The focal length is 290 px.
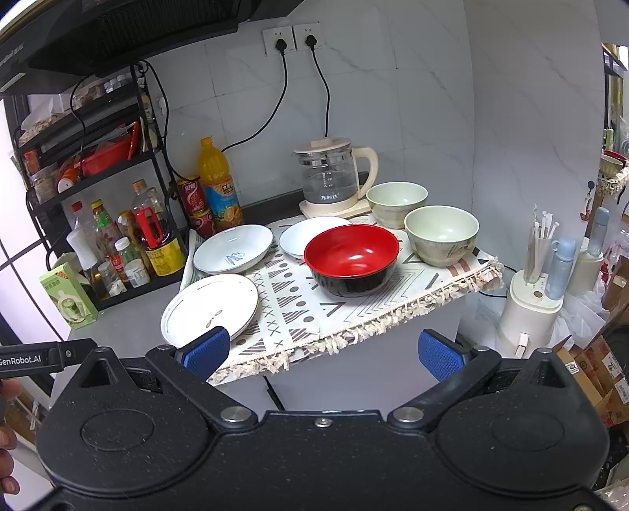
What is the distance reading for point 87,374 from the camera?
62mm

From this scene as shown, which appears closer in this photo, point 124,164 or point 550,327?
point 124,164

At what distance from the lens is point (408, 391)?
705 millimetres

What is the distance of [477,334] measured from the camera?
82.7cm

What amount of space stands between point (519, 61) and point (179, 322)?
4.090ft

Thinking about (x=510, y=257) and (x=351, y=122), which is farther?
(x=510, y=257)

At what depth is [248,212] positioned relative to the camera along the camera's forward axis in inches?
32.46

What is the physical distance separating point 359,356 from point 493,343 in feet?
1.716

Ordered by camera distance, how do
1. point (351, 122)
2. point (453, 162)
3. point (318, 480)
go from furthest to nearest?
point (453, 162) > point (351, 122) > point (318, 480)

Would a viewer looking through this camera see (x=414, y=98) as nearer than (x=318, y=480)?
No

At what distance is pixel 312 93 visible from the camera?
744 millimetres

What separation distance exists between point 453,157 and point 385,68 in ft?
1.512

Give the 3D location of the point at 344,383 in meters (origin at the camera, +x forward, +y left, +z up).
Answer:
(0.594, -0.046, -0.267)

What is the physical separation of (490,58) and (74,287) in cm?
147.5

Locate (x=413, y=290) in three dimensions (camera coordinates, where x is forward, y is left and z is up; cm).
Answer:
(50.5, -16.1, -5.6)

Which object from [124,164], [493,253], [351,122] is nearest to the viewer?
[124,164]

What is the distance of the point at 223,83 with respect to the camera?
64.3cm

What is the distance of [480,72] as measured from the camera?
2.764 ft

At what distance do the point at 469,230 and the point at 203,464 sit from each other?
585 mm

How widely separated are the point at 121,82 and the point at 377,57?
2.372 ft

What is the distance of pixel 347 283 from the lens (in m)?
0.451

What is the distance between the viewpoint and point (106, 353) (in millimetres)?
73

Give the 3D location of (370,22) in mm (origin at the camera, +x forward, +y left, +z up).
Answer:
(674, -146, 727)
